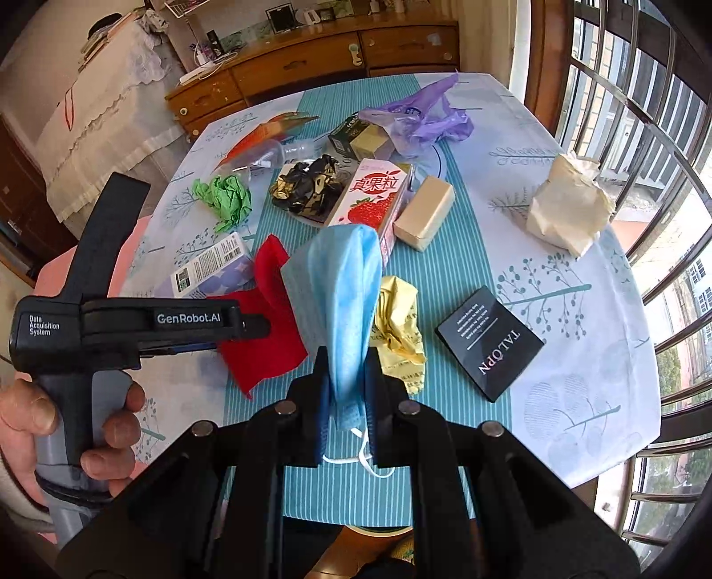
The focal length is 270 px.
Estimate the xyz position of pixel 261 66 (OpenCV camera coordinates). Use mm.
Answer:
(-327, -804, 757)

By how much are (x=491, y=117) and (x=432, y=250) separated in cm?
27.9

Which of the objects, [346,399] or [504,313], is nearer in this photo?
[346,399]

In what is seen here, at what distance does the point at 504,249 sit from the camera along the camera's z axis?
22.3cm

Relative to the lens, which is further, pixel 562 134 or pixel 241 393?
pixel 562 134

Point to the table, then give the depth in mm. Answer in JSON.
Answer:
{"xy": [556, 401], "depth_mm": 151}

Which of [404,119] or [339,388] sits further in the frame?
[404,119]

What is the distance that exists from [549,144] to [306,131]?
0.374m

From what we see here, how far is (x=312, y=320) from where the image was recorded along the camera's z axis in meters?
0.125

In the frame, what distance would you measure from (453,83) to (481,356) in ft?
0.898

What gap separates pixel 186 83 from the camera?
796 millimetres

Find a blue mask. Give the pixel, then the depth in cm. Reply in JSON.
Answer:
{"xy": [338, 303], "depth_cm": 10.6}

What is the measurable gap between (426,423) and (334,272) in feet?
0.216

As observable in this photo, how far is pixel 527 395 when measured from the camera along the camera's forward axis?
6.35 inches

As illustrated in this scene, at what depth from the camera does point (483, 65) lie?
53.3 centimetres

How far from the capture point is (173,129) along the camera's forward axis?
0.980 meters

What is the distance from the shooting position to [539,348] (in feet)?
0.549

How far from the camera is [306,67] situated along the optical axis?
77.9cm

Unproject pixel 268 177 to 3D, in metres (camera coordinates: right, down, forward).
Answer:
(-0.109, -0.140, 0.344)
